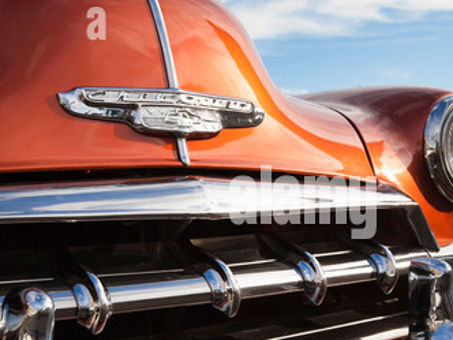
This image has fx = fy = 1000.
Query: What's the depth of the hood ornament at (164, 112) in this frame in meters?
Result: 1.55 m
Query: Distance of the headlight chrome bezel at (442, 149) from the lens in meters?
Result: 1.90 m
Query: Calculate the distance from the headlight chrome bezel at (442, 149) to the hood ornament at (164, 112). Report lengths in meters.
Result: 0.60 m
